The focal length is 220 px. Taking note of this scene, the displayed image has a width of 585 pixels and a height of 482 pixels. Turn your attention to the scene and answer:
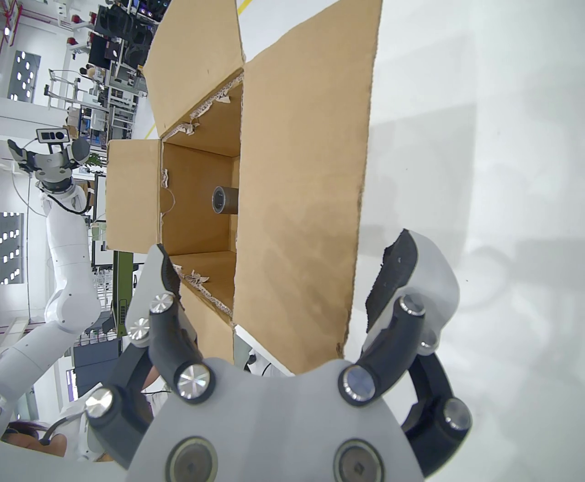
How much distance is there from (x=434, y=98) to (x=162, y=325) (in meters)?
0.290

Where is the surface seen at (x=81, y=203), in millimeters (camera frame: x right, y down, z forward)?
(-524, -73, 537)

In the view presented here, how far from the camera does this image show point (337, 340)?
11.5 centimetres

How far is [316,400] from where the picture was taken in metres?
0.054

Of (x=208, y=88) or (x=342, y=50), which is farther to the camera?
(x=208, y=88)

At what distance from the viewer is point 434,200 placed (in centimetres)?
21.2

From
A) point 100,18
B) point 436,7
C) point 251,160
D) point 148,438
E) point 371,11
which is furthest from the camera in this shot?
point 100,18

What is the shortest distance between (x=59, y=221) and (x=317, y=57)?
2.279ft

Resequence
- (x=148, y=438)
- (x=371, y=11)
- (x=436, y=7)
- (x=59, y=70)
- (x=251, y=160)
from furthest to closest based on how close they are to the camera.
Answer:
(x=59, y=70) → (x=436, y=7) → (x=251, y=160) → (x=371, y=11) → (x=148, y=438)

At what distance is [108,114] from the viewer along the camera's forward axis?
4.598 metres

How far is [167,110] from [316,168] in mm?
332

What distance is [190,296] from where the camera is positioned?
278 millimetres

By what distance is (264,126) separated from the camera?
0.509 feet

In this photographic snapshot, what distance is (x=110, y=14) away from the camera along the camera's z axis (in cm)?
287.6

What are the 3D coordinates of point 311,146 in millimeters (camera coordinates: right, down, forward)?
(15, -48, 122)

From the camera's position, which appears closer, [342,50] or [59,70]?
[342,50]

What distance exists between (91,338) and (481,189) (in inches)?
232.63

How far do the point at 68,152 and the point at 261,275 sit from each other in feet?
1.904

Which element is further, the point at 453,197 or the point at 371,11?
the point at 453,197

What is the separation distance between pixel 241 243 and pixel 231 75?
0.502 ft

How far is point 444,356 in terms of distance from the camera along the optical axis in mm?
205

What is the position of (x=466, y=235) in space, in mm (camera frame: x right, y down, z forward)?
(170, 3, 192)

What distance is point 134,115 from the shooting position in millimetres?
4803
